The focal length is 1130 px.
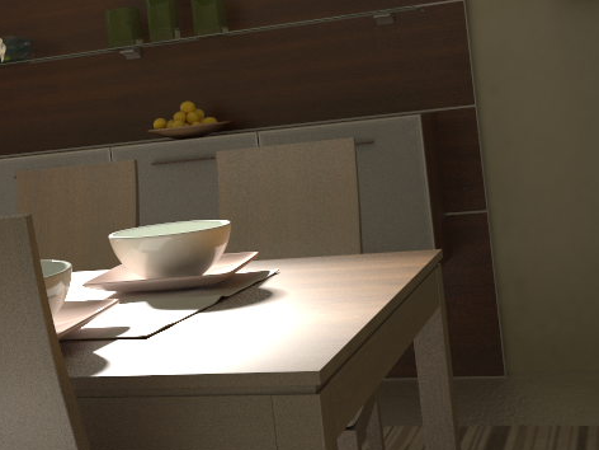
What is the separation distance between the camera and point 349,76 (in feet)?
14.7

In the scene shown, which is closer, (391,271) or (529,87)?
(391,271)

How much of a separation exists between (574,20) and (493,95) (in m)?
0.40

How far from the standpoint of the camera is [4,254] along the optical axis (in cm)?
121

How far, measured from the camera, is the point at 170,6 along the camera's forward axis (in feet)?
14.6

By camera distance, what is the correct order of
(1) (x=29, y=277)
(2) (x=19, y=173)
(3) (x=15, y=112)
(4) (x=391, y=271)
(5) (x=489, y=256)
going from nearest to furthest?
1. (1) (x=29, y=277)
2. (4) (x=391, y=271)
3. (2) (x=19, y=173)
4. (5) (x=489, y=256)
5. (3) (x=15, y=112)

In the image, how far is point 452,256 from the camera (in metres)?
4.46

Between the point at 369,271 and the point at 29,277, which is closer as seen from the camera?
the point at 29,277

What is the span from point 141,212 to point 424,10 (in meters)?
1.35

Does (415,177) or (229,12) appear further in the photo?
(229,12)

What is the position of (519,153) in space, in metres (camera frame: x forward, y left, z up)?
(4.39, -0.83, 0.28)

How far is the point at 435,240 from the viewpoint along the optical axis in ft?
13.6

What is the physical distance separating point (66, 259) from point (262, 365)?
1619 mm

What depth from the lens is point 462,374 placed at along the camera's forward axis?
14.8 feet

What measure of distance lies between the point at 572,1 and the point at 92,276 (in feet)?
8.32

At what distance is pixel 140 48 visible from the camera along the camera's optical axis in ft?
15.1

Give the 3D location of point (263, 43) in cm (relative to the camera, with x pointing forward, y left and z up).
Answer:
(456, 15, 74)

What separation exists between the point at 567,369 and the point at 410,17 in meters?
1.46

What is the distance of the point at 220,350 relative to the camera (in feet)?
4.99

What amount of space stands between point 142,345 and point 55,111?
340 cm

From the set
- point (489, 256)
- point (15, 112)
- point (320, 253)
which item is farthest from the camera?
point (15, 112)

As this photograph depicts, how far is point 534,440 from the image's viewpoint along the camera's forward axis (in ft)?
12.0

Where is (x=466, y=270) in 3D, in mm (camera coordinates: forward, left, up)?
(4460, -636, -168)
